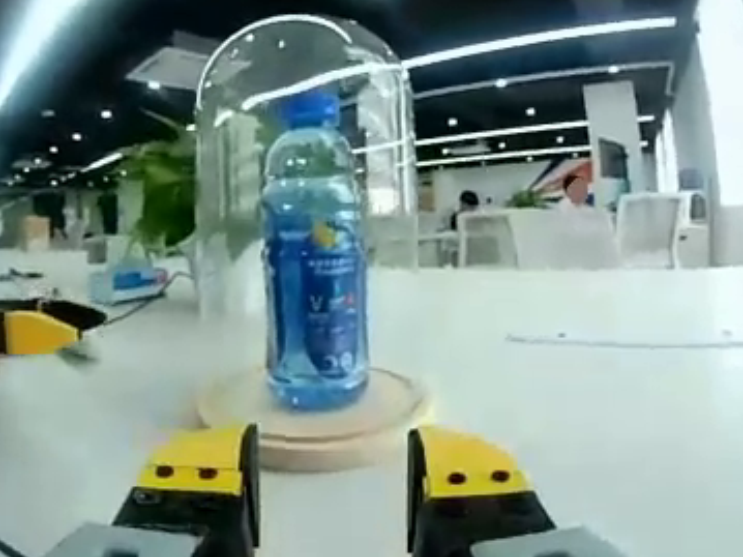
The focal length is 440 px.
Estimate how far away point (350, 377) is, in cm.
26.8
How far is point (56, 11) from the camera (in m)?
2.78
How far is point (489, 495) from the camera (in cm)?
6.7
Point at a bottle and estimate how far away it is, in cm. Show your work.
Pixel: (311, 199)
Endpoints: (265, 252), (362, 248)
Apparent size = sqrt((362 - 265)^2 + (252 - 248)^2) = 97 px
Real size ≈ 6.1 cm
Depth = focal length * real size / apparent size = 440 * 6.1 / 97 = 27.7 cm
